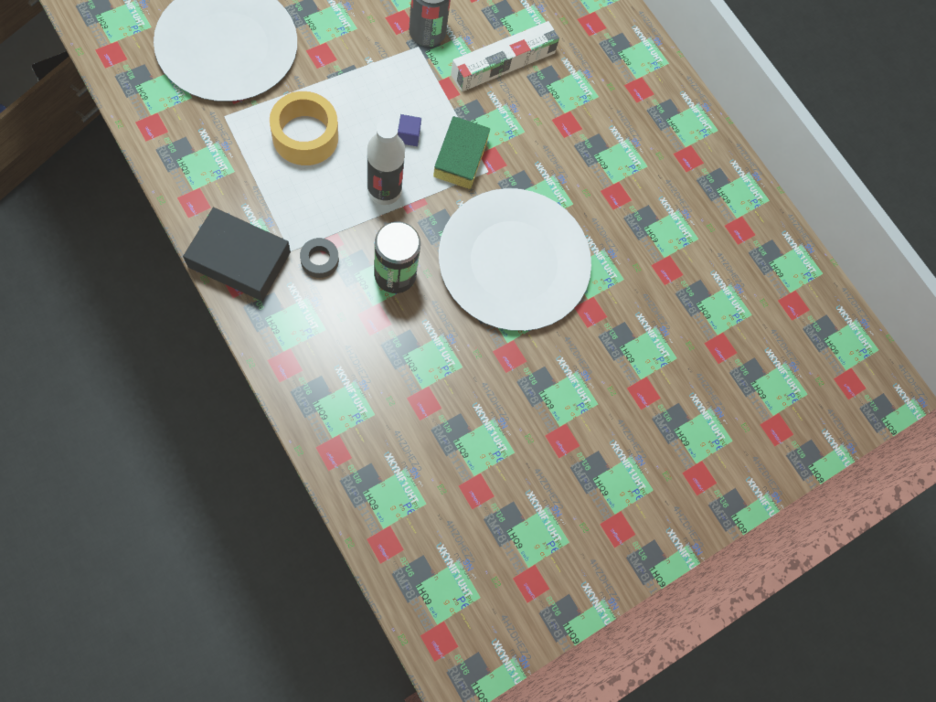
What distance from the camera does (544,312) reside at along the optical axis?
1391 mm

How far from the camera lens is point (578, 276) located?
55.71 inches

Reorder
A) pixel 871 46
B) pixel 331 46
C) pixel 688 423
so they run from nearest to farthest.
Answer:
pixel 688 423 → pixel 331 46 → pixel 871 46

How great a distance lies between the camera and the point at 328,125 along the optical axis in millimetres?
1409

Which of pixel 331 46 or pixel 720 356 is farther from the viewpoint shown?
pixel 331 46

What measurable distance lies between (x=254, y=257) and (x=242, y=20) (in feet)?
1.481

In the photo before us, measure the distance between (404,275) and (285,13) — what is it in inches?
20.99

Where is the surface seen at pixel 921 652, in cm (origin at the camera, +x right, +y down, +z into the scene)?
(113.2, 75.1, 224.2)

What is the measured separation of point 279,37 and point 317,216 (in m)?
0.331

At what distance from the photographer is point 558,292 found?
4.614 feet

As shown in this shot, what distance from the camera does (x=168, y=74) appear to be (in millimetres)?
1443

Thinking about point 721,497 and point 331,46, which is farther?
point 331,46

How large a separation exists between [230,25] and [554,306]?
2.358ft

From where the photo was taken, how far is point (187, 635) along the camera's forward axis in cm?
206.8

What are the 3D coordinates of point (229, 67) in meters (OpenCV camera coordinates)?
(-0.390, -0.465, 1.474)

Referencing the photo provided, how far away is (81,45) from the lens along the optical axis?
146.1cm

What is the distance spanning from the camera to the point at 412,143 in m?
1.459
